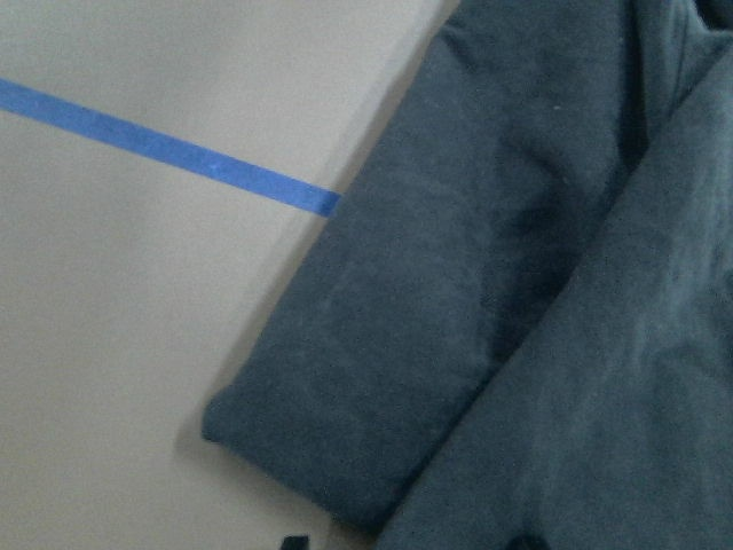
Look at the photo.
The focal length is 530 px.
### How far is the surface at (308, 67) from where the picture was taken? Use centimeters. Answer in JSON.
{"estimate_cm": 19.2}

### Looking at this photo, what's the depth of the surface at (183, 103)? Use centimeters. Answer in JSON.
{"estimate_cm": 17.6}

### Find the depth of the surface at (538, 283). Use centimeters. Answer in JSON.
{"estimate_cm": 16.3}

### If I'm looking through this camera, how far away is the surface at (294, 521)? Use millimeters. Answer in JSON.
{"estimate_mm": 154}

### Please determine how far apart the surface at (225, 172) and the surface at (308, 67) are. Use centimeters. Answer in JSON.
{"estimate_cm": 5.2}

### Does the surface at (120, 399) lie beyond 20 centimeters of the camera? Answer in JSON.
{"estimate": false}

